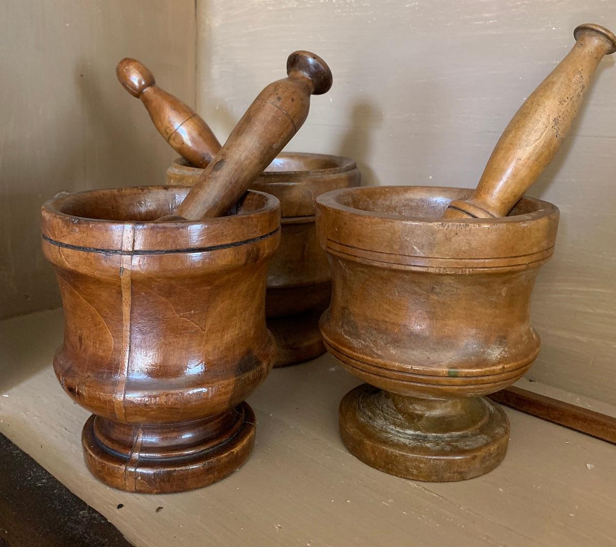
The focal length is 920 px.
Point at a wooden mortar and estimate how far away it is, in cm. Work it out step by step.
Pixel: (162, 331)
Edge pixels: (150, 188), (175, 489)
Size in pixels = √((175 − 150)² + (489 − 188)²) = 302 px
True size ≈ 13.7 cm
Distance = focal length × true size ÷ size in pixels = 920 × 13.7 ÷ 302 = 41.7 cm
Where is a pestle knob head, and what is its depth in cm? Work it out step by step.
Pixel: (310, 70)
Edge pixels: (290, 54), (330, 86)
Size in pixels = √((330 − 290)² + (86 − 54)²) = 51 px
True size ≈ 2.8 cm
Distance = focal length × true size ÷ size in pixels = 920 × 2.8 ÷ 51 = 50.5 cm
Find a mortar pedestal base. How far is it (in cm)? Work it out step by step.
Pixel: (169, 451)
Edge pixels: (85, 458), (253, 443)
Size in pixels = √((253 − 85)² + (458 − 443)²) = 169 px
True size ≈ 8.1 cm
Distance = focal length × true size ÷ size in pixels = 920 × 8.1 ÷ 169 = 44.1 cm
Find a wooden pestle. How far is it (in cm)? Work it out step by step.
Pixel: (256, 138)
Edge pixels: (191, 220), (321, 60)
Size in pixels = √((321 − 191)² + (220 − 60)²) = 206 px
True size ≈ 10.4 cm
Distance = focal length × true size ÷ size in pixels = 920 × 10.4 ÷ 206 = 46.4 cm
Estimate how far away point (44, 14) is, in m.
0.580
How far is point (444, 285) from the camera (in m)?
0.422
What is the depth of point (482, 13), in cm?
53.0
